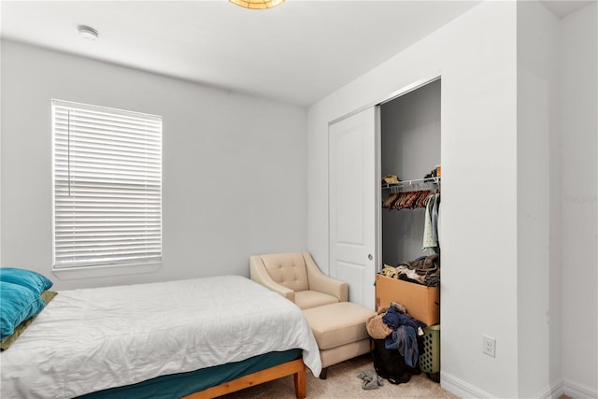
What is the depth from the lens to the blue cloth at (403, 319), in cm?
242.6
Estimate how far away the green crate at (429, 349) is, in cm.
240.8
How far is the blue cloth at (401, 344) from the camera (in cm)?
232.2
